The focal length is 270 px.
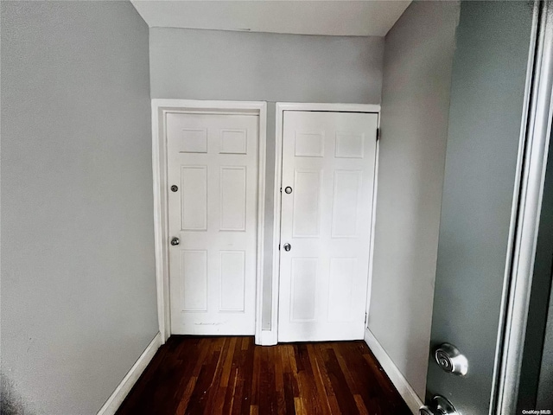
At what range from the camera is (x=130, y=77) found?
179cm

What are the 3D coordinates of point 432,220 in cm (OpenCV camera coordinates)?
(88, 8, 150)

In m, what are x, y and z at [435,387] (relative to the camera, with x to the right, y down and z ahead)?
(0.38, 0.43, 0.63)

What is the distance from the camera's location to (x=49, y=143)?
1145 millimetres

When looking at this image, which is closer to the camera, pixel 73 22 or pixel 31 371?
pixel 31 371

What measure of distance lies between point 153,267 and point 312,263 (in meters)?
1.33

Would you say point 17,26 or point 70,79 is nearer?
point 17,26

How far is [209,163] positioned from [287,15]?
1.24m

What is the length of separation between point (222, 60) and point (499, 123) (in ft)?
6.83

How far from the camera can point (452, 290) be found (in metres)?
0.59

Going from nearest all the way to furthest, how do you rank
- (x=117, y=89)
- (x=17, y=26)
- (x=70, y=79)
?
(x=17, y=26)
(x=70, y=79)
(x=117, y=89)

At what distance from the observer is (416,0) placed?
5.46 ft

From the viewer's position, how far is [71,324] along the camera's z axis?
1280 mm

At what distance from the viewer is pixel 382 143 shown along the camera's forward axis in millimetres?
2172

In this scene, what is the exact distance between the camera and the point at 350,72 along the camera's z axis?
2.15m

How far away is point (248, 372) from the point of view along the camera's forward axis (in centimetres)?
199

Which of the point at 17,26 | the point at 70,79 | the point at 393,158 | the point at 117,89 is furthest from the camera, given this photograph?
the point at 393,158

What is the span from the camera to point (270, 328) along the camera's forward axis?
7.59ft

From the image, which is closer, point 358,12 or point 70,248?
point 70,248

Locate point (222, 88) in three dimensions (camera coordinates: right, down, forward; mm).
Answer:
(-430, -947, 2125)

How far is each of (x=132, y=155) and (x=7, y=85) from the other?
87cm

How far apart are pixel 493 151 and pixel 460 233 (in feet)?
0.57

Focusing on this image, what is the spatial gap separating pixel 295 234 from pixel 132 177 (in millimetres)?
1307
